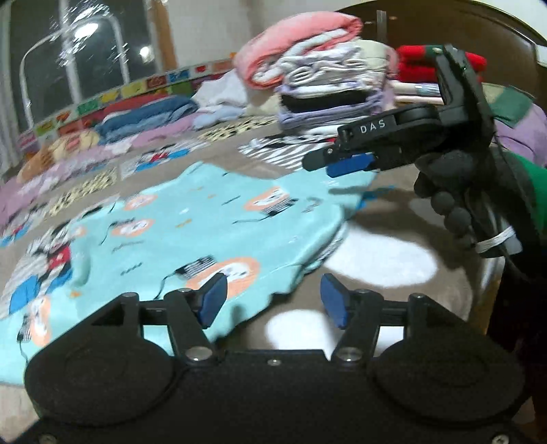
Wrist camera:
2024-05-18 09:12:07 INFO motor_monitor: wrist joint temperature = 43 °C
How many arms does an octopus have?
An octopus has eight arms.
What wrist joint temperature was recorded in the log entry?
43 °C
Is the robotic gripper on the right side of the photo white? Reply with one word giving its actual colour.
Black
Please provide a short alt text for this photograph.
Clothing and folded textiles lie on a bed while a robotic gripper is held nearby.
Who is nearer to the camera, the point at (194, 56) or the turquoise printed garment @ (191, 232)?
The turquoise printed garment @ (191, 232)
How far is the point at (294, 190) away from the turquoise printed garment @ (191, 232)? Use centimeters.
About 13.8 centimetres
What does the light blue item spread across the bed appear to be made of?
Soft woven or knitted fabric
